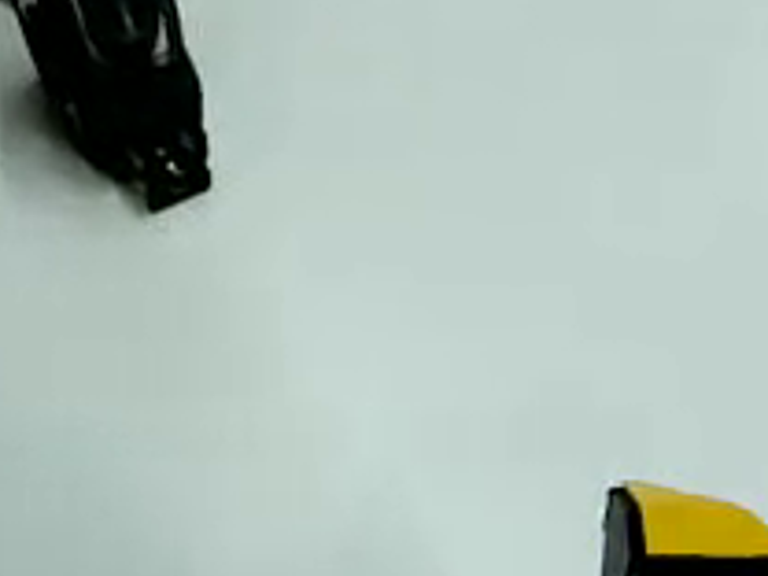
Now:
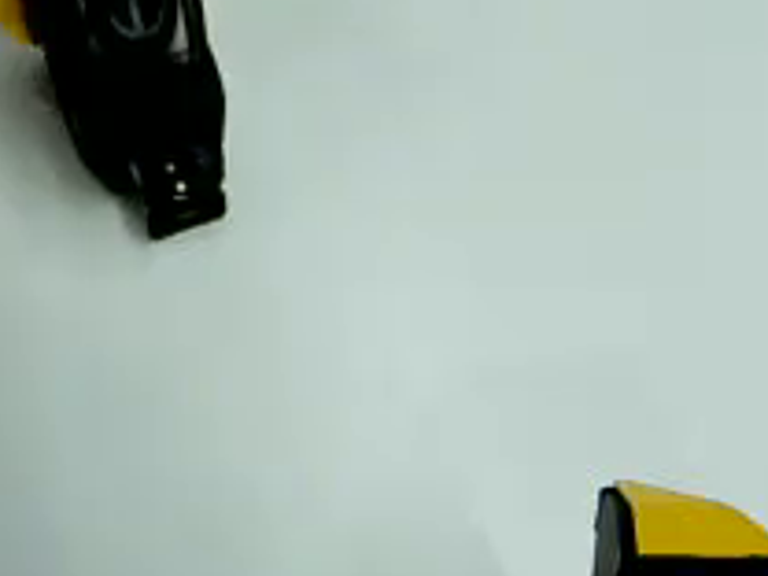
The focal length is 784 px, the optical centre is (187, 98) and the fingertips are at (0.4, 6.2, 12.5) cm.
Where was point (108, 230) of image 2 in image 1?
[108, 210]
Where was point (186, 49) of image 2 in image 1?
[166, 51]
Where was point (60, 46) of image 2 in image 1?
[57, 57]
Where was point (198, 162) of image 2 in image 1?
[184, 144]
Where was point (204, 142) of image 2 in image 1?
[188, 126]
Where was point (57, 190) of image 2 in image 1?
[58, 181]
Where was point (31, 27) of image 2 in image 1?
[29, 42]
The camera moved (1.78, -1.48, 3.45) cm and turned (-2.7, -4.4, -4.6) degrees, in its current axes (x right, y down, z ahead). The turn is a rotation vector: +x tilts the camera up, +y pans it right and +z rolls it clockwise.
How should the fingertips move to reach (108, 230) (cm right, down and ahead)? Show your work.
Match in image 1: (108, 210)
Lens distortion: small
Without the rotation = (108, 210) rotated by (2.7, 4.4, 4.6) degrees = (162, 168)
Shift in y = 168 - 230 = -62 px
Pixels from centre = 168 - 98 = 70 px
Depth = (focal length · move down - pixels from centre · move ahead) / shift = (784 · (-1.48) - 70 · 3.45) / (-62) = (-1160.32 - 241.5) / (-62) = -1401.82 / (-62) = 22.6 cm
Right of the camera = (x - centre x) · depth / focal length = (108 - 187) · 22.6 / 784 = -2.3 cm
Down from the camera = (y - centre y) · depth / focal length = (230 - 98) · 22.6 / 784 = 3.8 cm
From the fingertips = (right, down, depth) - fingertips = (-2.3, 3.8, 22.6) - (0.4, 6.2, 12.5) = (-2.7, -2.4, 10.1) cm
If I closed now, would that point be between the fingertips? no
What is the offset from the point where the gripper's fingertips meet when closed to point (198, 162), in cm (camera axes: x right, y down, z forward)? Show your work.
Match in image 1: (184, 144)
Lens distortion: small
Without the rotation = (184, 144) rotated by (2.7, 4.4, 4.6) degrees = (242, 109)
Shift in y = 109 - 162 = -53 px
Pixels from centre = 109 - 98 = 11 px
Depth = (focal length · move down - pixels from centre · move ahead) / shift = (784 · (-1.48) - 11 · 3.45) / (-53) = (-1160.32 - 37.95) / (-53) = -1198.27 / (-53) = 22.6 cm
Right of the camera = (x - centre x) · depth / focal length = (198 - 187) · 22.6 / 784 = 0.3 cm
Down from the camera = (y - centre y) · depth / focal length = (162 - 98) · 22.6 / 784 = 1.8 cm
From the fingertips = (right, down, depth) - fingertips = (0.3, 1.8, 22.6) - (0.4, 6.2, 12.5) = (-0.1, -4.4, 10.1) cm
If I closed now, would that point be between the fingertips? no
